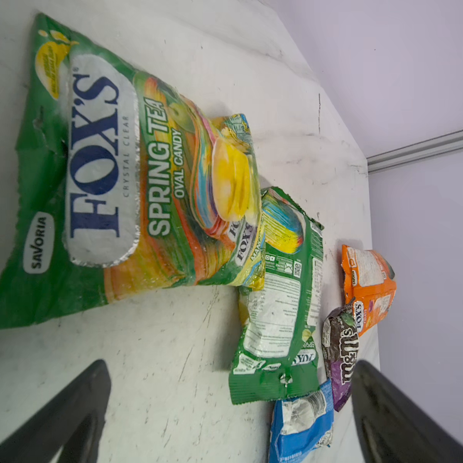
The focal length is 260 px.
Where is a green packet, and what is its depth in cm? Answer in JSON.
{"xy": [110, 181], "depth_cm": 12.0}
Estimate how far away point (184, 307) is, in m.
0.174
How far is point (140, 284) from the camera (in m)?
0.121
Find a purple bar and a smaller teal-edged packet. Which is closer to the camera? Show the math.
Purple bar: at (342, 352), depth ≈ 31.3 cm
Smaller teal-edged packet: at (239, 130), depth ≈ 20.2 cm
Depths: 20.2 < 31.3
Closer to the camera: smaller teal-edged packet
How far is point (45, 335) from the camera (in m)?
0.116
